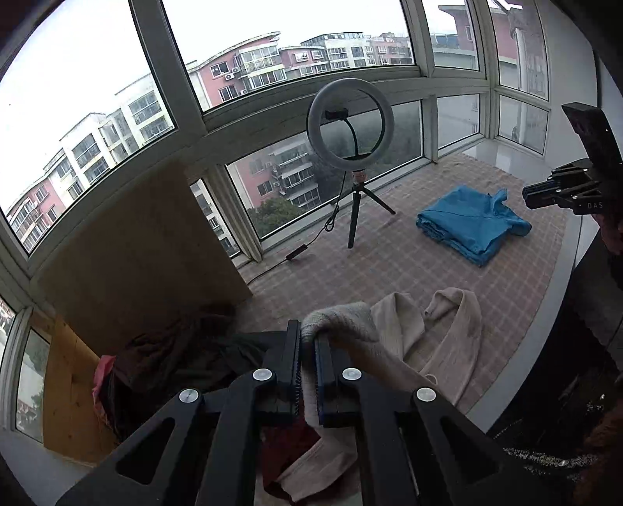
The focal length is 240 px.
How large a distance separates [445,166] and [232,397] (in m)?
1.181

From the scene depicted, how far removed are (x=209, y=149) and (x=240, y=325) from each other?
0.444m

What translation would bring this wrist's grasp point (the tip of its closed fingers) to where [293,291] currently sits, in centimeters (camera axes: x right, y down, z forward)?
(-4.0, 4.1, 50.7)

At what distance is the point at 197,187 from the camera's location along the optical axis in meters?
0.553

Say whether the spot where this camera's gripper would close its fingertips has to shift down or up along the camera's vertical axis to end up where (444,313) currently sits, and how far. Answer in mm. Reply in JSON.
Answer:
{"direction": "down", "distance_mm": 81}

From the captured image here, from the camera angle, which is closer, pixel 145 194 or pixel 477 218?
pixel 145 194

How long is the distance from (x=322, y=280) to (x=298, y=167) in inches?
13.99

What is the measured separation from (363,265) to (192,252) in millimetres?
437

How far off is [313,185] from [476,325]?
0.633m

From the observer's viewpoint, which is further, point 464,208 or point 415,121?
point 415,121

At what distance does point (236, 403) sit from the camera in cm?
6.0

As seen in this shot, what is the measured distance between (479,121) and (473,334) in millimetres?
1492

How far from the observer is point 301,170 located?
71.6 centimetres

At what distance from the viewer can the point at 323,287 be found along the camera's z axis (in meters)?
0.621

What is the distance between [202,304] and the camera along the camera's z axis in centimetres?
57.2

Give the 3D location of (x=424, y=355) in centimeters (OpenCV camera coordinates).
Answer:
(24.1, 19.1, 42.9)

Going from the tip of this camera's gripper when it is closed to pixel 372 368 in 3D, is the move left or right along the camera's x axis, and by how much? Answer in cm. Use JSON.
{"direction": "right", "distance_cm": 3.9}

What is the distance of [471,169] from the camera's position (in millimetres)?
860

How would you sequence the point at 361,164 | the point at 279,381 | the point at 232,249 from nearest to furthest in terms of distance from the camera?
the point at 279,381 → the point at 361,164 → the point at 232,249

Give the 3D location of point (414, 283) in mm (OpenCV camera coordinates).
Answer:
(267, 51, 558)

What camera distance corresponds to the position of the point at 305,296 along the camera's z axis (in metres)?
0.616

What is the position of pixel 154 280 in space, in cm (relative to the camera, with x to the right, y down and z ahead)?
(-36.2, 4.0, 48.3)

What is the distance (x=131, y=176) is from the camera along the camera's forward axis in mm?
401

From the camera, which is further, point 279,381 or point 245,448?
point 279,381

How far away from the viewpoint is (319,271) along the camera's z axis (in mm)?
663

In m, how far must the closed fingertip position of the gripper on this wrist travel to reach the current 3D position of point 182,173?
0.459

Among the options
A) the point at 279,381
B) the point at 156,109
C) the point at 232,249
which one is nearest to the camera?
the point at 279,381
